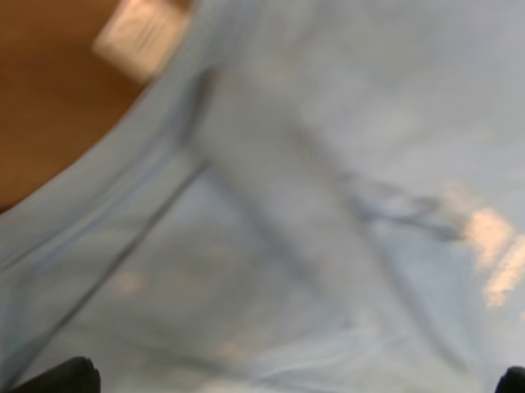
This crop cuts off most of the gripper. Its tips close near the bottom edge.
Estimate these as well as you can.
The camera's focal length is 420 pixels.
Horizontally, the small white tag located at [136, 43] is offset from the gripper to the left.
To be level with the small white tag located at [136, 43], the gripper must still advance 11 centimetres.
